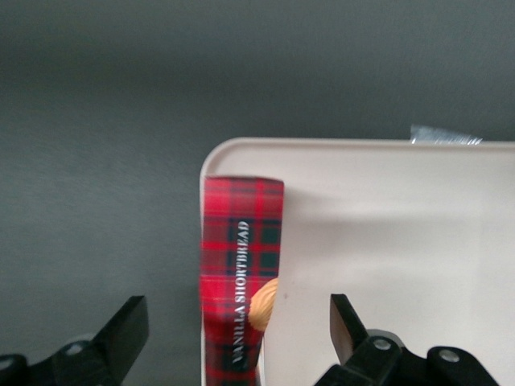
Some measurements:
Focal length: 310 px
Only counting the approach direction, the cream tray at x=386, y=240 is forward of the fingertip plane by 11 cm.
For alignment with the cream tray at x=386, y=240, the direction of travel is right.
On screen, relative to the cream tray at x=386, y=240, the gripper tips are lower.
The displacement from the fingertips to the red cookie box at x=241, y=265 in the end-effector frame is 0 cm to the right, 2 cm up and 1 cm back.
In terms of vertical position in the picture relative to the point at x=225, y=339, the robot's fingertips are further up.
